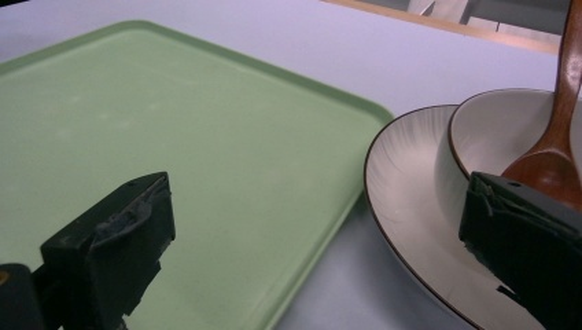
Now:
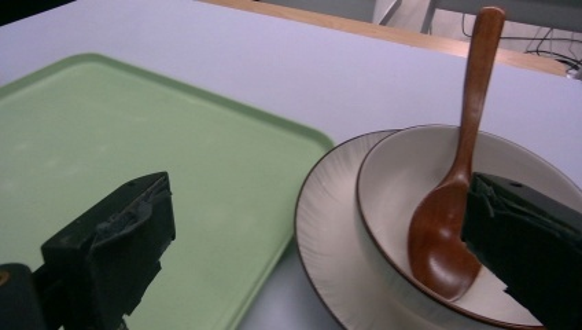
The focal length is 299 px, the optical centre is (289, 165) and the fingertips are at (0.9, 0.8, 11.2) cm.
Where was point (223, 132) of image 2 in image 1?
[274, 100]
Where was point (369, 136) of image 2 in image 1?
[435, 109]
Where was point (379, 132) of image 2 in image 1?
[443, 106]
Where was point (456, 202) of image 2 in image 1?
[550, 168]
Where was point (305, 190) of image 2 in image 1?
[372, 155]
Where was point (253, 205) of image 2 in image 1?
[311, 170]
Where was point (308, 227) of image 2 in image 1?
[376, 192]
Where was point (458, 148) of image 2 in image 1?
[552, 115]
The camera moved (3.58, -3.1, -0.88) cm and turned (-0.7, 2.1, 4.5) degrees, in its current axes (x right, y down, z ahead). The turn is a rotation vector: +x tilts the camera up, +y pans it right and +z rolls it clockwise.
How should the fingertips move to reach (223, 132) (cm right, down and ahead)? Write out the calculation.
Same point in image 1: (274, 100)
Lens distortion: small
With the camera's turn undone = (274, 100) rotated by (0.7, -2.1, -4.5) degrees = (258, 98)
Disparity in x = 258 − 223 = 35 px
Pixels from centre = 258 − 289 = -31 px
Depth = (focal length × move right − pixels from centre × move ahead) / disparity = (299 × 3.58 − (-31) × (-0.88)) / 35 = (1070.42 − 27.28) / 35 = 1043.14 / 35 = 29.8 cm
Right of the camera = (x − centre x) × depth / focal length = (223 − 289) × 29.8 / 299 = -6.6 cm
Down from the camera = (y − centre y) × depth / focal length = (132 − 165) × 29.8 / 299 = -3.3 cm
Offset = (right, down, depth) − fingertips = (-6.6, -3.3, 29.8) − (0.9, 0.8, 11.2) = (-7.5, -4.1, 18.6) cm
Would the fingertips close on that exact spot? no
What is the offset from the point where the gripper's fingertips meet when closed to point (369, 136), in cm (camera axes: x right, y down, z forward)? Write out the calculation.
Same point in image 1: (435, 109)
Lens distortion: small
With the camera's turn undone = (435, 109) rotated by (0.7, -2.1, -4.5) degrees = (417, 95)
Disparity in x = 417 − 369 = 48 px
Pixels from centre = 417 − 289 = 128 px
Depth = (focal length × move right − pixels from centre × move ahead) / disparity = (299 × 3.58 − 128 × (-0.88)) / 48 = (1070.42 − (-112.64)) / 48 = 1183.06 / 48 = 24.6 cm
Right of the camera = (x − centre x) × depth / focal length = (369 − 289) × 24.6 / 299 = 6.6 cm
Down from the camera = (y − centre y) × depth / focal length = (136 − 165) × 24.6 / 299 = -2.4 cm
Offset = (right, down, depth) − fingertips = (6.6, -2.4, 24.6) − (0.9, 0.8, 11.2) = (5.7, -3.2, 13.4) cm
Would the fingertips close on that exact spot? no
